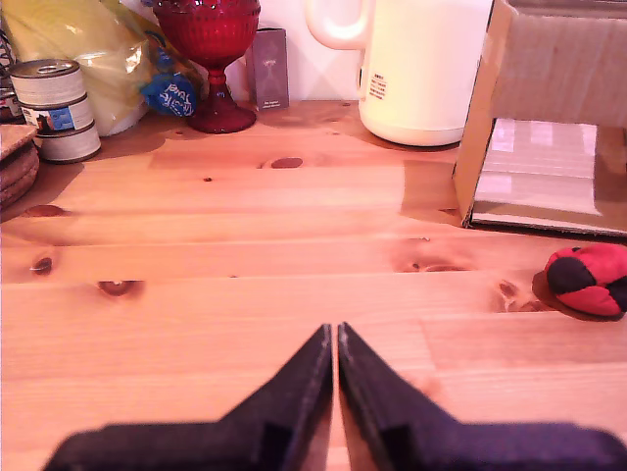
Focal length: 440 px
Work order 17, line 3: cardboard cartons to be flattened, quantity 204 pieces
Prompt: distance camera the footbag at (x=588, y=279)
In centimeters, please.
Response: Around 29.6 cm.

Prompt: How far apart, point to point, are the bare tabletop at (x=217, y=284) and the footbag at (x=588, y=279)? In centimeters, please.
Response: roughly 25.8 cm

Prompt: At what distance from the camera does the spot at pixel (x=389, y=292) appear? In centimeters, please.
Response: 32.3 cm, roughly.

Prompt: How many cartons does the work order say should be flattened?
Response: The work order says 204 pieces should be flattened.

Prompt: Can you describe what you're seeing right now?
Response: I see a wooden table with a red goblet, some stacked cans, a white jug-like container with a handle, an open cardboard box and a small red and black ball, with my dark gripper fingers in front.

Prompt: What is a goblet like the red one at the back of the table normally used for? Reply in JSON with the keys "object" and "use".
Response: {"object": "red goblet", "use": "holding drinks"}

Prompt: How far away from the viewer does the bare tabletop at (x=217, y=284) sit? In centimeters, please.
Response: I'd estimate 33.1 cm.

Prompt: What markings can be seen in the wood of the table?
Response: The wood has dark brown knots scattered across it.

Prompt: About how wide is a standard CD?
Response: A standard CD is about 12 centimetres across.

